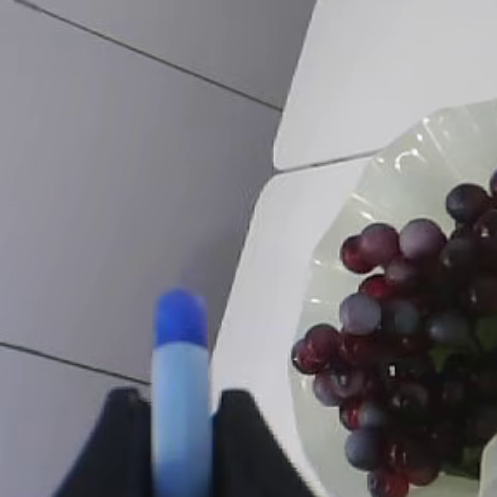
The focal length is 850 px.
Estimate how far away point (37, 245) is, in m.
1.08
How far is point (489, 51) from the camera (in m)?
0.53
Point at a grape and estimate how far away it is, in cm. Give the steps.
Pixel: (419, 238)
Opposite edges: (400, 239), (445, 239)
Apparent span = 445 - 400 = 45 px
True span: about 1.9 cm
Distance from the camera = focal length * true span / apparent span = 850 * 1.9 / 45 = 35.9 cm
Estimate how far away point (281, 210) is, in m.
0.74
